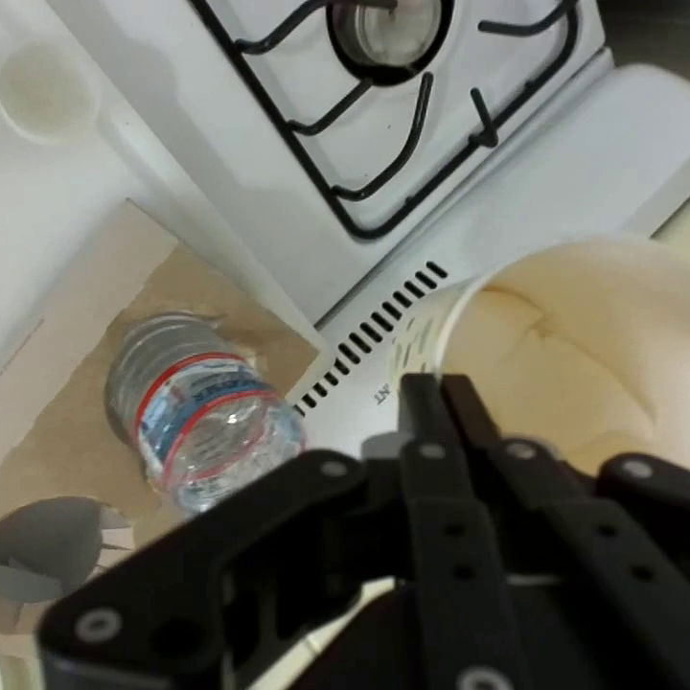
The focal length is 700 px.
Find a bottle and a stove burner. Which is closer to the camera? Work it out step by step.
Bottle: at (209, 413), depth: about 27.4 cm
Stove burner: at (395, 34), depth: about 45.4 cm
Compare the depths: 27.4 < 45.4
Answer: bottle
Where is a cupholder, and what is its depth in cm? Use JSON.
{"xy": [55, 449], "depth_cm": 31.6}
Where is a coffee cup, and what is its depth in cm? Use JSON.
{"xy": [607, 336], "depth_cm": 21.1}
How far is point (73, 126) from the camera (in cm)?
33.5
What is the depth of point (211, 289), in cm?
32.2
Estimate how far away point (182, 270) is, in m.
0.310
